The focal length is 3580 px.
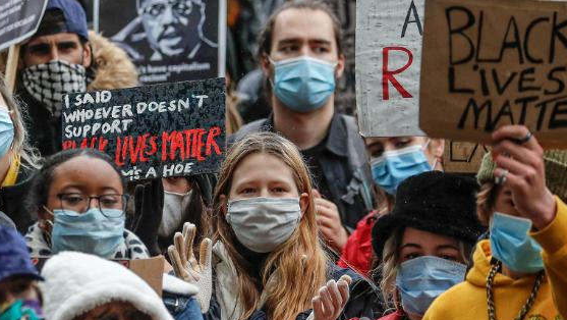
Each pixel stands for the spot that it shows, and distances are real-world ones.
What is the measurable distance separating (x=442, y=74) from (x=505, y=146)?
0.67 metres

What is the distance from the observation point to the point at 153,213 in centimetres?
1404

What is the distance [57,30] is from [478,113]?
695 cm

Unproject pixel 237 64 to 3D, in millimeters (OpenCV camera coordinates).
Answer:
(-267, -555, 20902)

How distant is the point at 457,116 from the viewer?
9.49m

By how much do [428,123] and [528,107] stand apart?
0.31m

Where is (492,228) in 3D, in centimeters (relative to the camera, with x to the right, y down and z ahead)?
(56, 18, 957)

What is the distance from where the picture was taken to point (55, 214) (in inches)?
469

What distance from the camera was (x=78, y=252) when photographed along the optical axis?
10968mm

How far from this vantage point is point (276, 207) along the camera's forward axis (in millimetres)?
12853

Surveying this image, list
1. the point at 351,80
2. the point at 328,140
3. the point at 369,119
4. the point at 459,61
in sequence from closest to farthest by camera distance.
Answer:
the point at 459,61
the point at 369,119
the point at 328,140
the point at 351,80

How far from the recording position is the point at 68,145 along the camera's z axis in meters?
14.1

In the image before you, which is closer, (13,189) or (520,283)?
(520,283)

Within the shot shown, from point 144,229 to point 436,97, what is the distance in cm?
446

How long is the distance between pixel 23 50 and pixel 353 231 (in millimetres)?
2179

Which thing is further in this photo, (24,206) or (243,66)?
(243,66)

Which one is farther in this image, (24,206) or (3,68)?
(3,68)

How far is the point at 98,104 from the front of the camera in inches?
558

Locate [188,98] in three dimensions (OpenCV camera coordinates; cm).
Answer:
(-37, -24, 1415)

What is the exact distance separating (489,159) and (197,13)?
869 cm

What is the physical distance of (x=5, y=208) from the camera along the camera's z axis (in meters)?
13.8

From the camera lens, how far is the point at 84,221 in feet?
38.9

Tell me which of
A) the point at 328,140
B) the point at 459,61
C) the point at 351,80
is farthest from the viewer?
the point at 351,80
